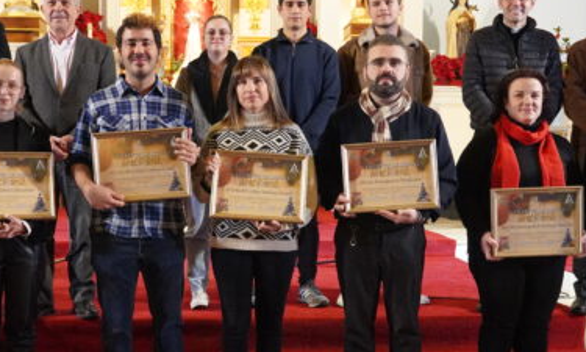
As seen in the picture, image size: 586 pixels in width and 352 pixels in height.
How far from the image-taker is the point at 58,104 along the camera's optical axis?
4.58m

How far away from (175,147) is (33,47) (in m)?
1.38

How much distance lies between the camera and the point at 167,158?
3.73m

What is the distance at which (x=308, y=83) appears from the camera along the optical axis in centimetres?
474

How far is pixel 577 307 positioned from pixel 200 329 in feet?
6.86

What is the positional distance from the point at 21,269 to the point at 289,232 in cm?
116

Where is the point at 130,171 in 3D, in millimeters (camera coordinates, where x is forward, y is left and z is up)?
(3714, 675, 19)

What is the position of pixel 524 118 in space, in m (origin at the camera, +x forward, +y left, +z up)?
(4.03, -1.03, 0.26)

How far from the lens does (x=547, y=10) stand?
10790mm

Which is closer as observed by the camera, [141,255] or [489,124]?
[141,255]

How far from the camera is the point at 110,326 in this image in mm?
3838

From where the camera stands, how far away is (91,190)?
3.72 meters

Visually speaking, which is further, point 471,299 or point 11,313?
point 471,299

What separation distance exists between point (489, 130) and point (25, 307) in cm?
222

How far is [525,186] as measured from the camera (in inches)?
160

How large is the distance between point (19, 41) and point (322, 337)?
5.96m

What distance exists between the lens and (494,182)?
4.09 metres

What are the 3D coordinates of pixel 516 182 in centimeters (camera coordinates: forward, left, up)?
(404, -100, -3)

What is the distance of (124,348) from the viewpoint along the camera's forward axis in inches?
152

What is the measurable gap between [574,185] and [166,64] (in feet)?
22.4

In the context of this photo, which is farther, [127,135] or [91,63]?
[91,63]
